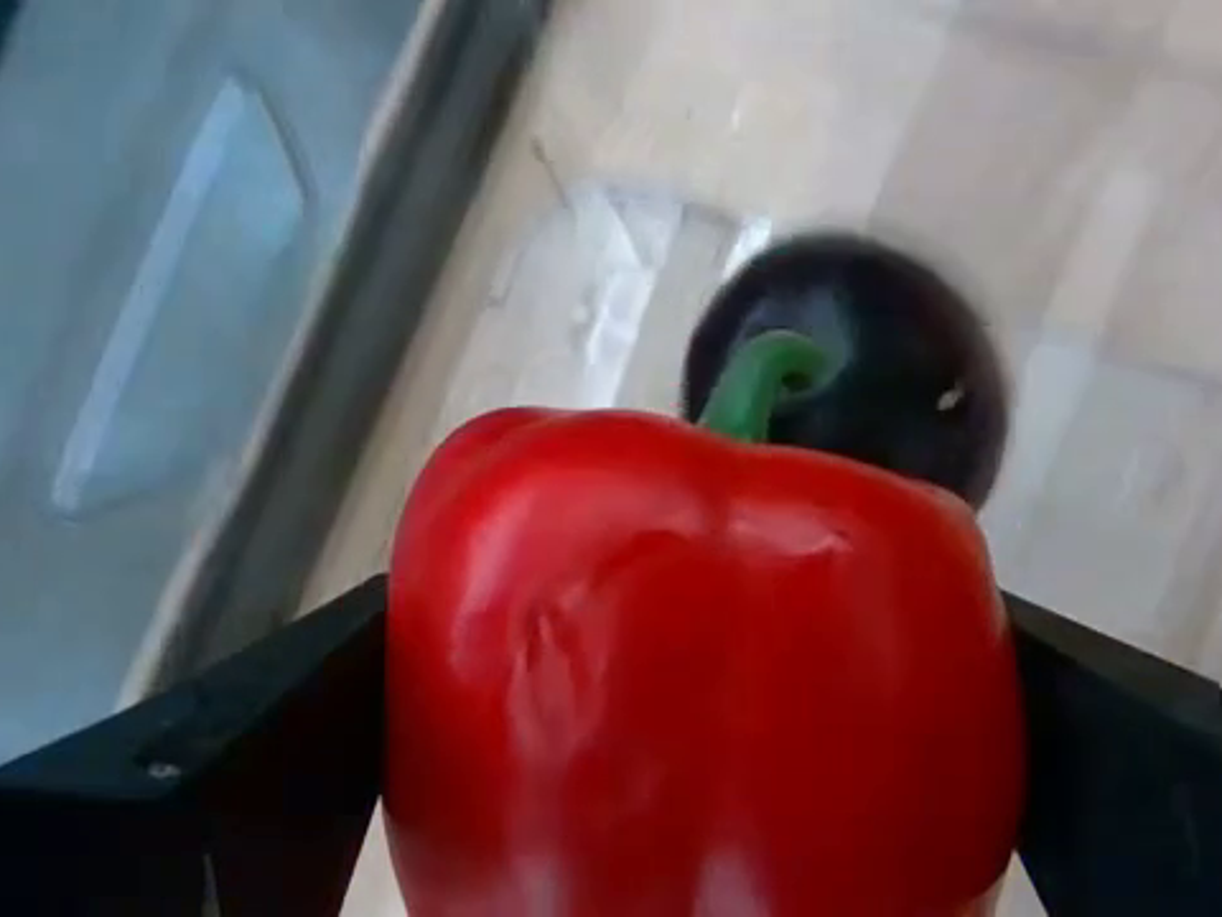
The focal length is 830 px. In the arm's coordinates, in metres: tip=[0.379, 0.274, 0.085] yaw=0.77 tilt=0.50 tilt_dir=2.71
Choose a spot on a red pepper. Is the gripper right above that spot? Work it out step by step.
Red pepper: pixel (706, 701)
Spot straight below the gripper: (692, 610)
Error right in the image ≈ 0.005 m
Error up in the image ≈ -0.006 m
Image right, in the arm's axes = (cos(yaw), sin(yaw)) = (cos(0.77), sin(0.77)) = (0.718, 0.696)
Image up, in the arm's axes = (-sin(yaw), cos(yaw)) = (-0.696, 0.718)
Move = error right × image right + error up × image up = 0.005 × (0.718, 0.696) + (-0.006) × (-0.696, 0.718) = (0.008, -0.001) m
Goal = tip + move = (0.379, 0.274) + (0.008, -0.001) = (0.387, 0.273) m
Length of the move = √(0.008² + (-0.001)²) = 0.008 m
Lined up (within 0.02 m)? 0.008 < 0.02, so yes
